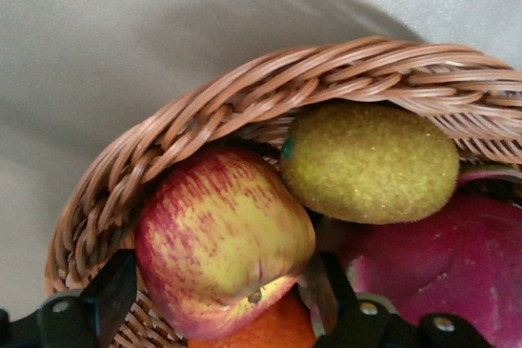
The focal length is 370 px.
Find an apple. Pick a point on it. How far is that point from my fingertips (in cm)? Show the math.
Where the fingertips would meet: pixel (227, 278), depth ~ 16.4 cm
Apple: pixel (225, 238), depth ~ 12.1 cm
Forward = object depth - fingertip depth = 12.1 - 16.4 = -4.3 cm
Right of the fingertips ~ 0.2 cm
Down from the fingertips ~ -2.9 cm
Total distance = sqrt(forward**2 + right**2 + down**2) = sqrt((-4.3)**2 + 0.2**2 + (-2.9)**2) = 5.2 cm
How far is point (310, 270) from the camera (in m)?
0.159
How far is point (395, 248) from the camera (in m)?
0.140
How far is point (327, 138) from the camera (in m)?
0.126
